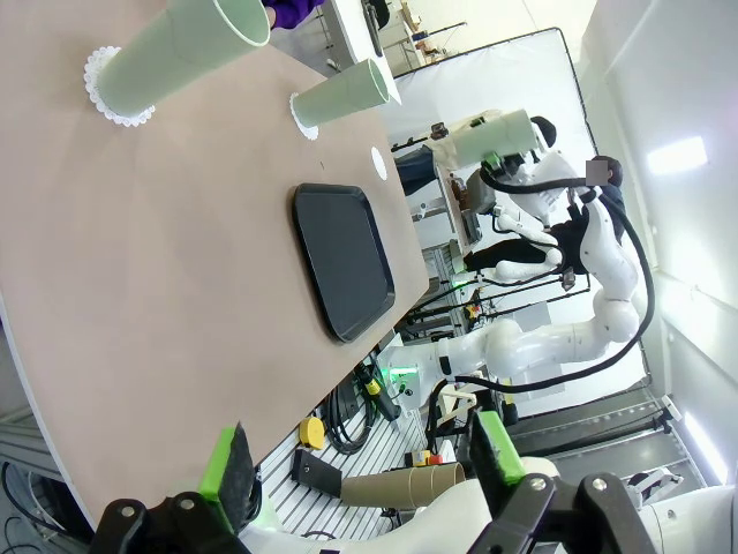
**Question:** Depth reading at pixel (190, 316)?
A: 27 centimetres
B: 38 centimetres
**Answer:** B

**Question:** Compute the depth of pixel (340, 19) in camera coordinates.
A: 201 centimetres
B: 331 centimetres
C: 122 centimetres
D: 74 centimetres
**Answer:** C

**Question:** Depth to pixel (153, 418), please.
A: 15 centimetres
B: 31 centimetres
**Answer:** B

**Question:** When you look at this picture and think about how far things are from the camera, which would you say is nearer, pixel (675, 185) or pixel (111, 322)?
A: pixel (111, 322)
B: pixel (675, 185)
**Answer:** A

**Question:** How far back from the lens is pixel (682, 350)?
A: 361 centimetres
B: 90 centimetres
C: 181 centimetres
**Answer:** A

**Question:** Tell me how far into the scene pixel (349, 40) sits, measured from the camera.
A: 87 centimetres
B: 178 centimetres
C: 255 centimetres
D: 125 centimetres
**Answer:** D

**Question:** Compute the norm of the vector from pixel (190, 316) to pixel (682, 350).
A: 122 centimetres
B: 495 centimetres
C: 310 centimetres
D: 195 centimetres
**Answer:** B

